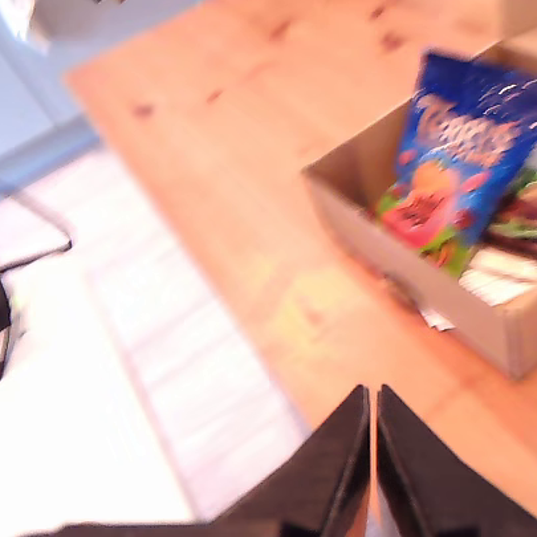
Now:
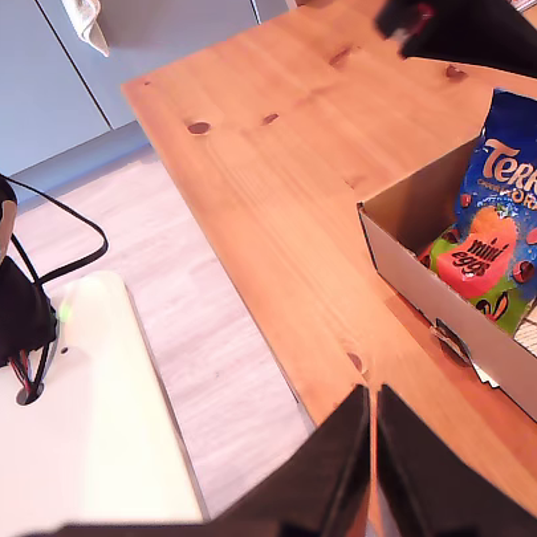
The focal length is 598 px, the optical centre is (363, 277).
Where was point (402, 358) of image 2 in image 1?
[356, 313]
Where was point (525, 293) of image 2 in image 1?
[465, 240]
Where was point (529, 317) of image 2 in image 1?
[471, 263]
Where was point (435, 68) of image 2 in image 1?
[373, 35]
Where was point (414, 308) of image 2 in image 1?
[363, 265]
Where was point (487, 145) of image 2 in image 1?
[422, 104]
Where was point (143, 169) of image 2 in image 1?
[94, 162]
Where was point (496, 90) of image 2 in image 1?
[430, 52]
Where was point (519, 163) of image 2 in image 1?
[451, 119]
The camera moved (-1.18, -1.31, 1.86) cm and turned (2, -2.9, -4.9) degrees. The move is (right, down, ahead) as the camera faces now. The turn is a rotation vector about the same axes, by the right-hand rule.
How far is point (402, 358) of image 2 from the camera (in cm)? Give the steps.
Match in image 1: (356, 313)
Lens distortion: small
With the camera's turn undone = (356, 313) rotated by (-2, 2.9, 4.9) degrees = (382, 335)
Parallax in y = 335 - 358 = -23 px
Pixels from centre = 335 - 277 = 58 px
Depth = (focal length * move down - pixels from centre * move ahead) / parallax = (598 * (-1.31) - 58 * 1.86) / (-23) = (-783.38 - 107.88) / (-23) = -891.26 / (-23) = 38.8 cm
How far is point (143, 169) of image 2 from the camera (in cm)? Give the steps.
Match in image 1: (94, 162)
Lens distortion: small
With the camera's turn undone = (94, 162) rotated by (-2, 2.9, 4.9) degrees = (141, 165)
Parallax in y = 165 - 169 = -4 px, too small to triangulate
Depth ~ 195.6 cm
